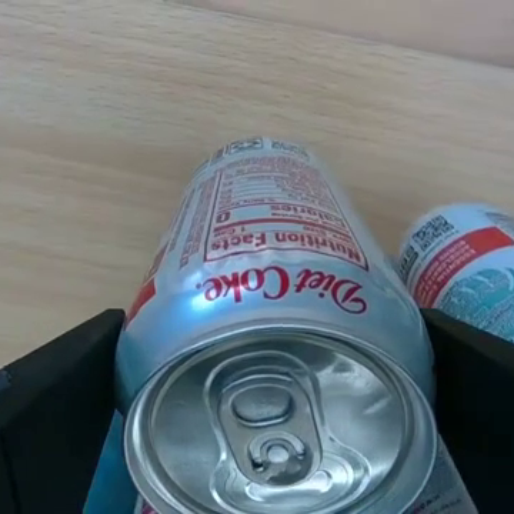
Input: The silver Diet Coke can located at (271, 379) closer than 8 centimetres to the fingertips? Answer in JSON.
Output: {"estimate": true}
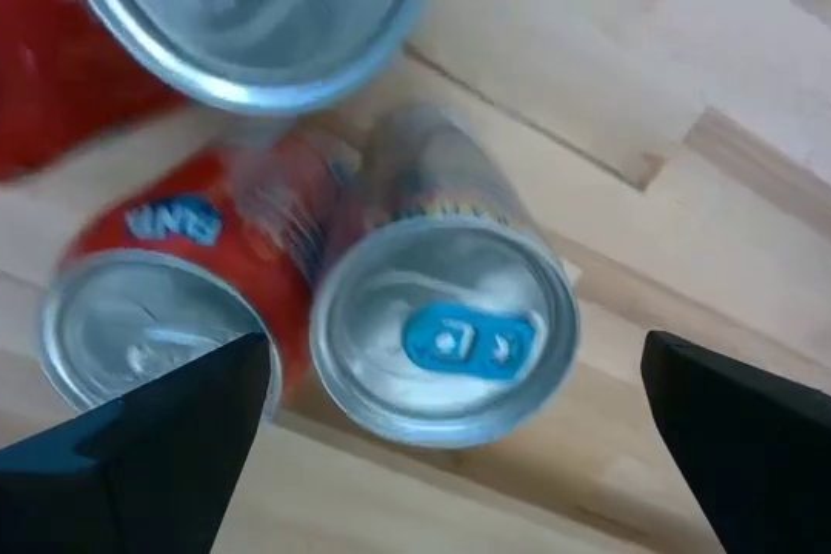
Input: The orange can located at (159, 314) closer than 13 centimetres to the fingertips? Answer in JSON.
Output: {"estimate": true}
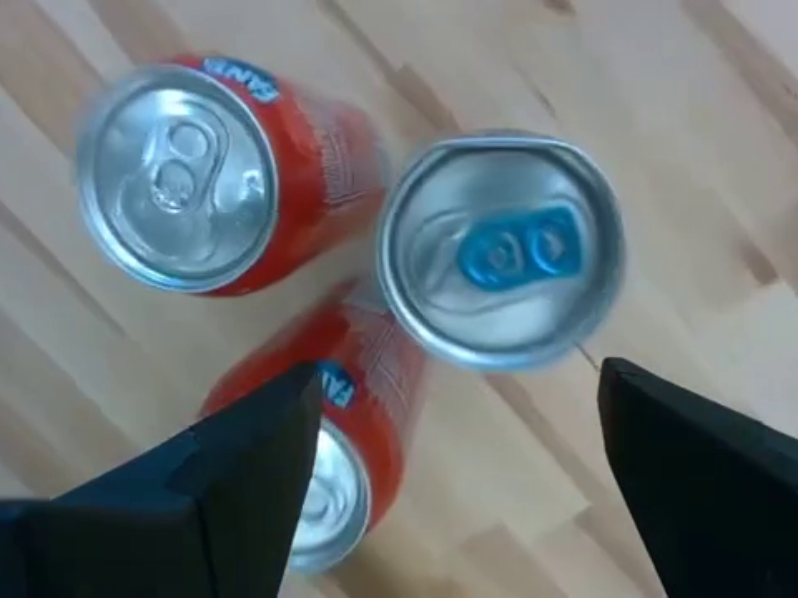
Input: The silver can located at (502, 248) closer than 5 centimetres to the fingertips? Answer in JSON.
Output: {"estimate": true}
